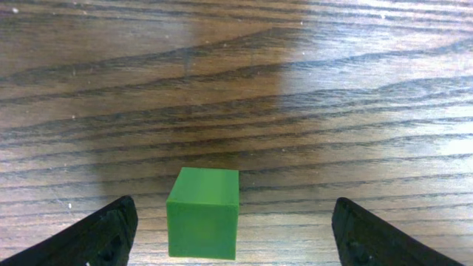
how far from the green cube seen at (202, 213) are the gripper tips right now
~19 mm
